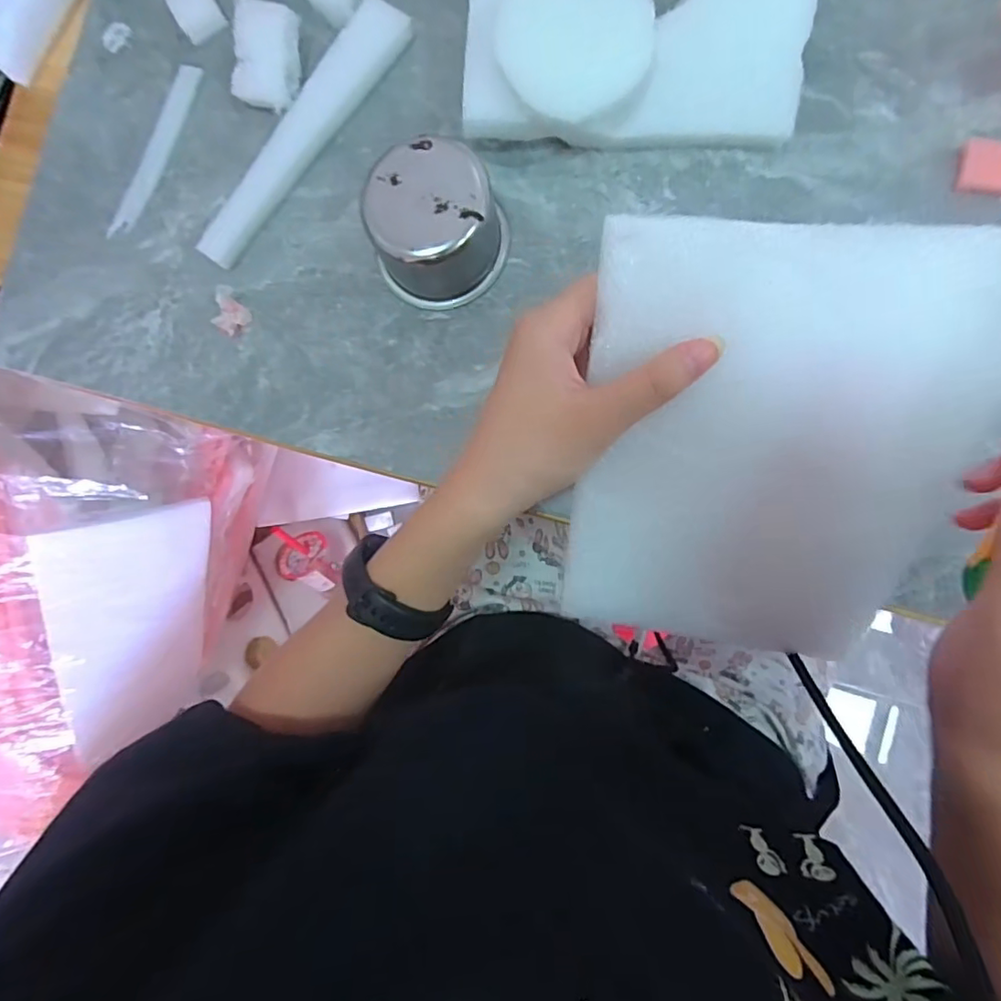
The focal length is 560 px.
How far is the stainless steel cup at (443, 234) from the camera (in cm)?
31.0
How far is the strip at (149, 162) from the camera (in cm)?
35.5
